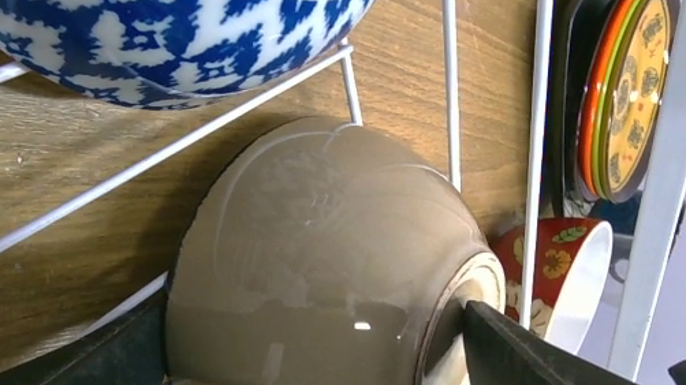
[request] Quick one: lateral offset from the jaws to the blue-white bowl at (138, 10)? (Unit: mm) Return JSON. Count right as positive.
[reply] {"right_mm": -25}
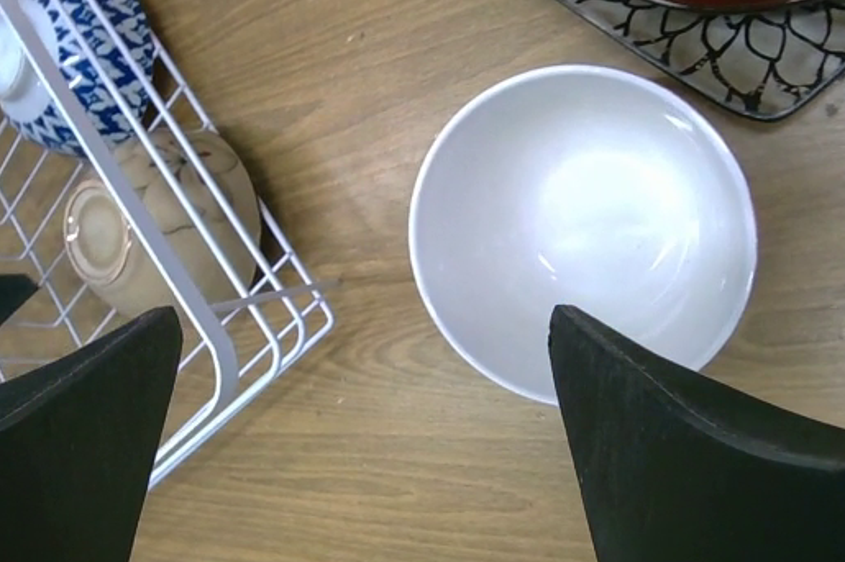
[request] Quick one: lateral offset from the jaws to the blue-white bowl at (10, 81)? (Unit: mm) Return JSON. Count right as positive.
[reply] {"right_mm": -198}
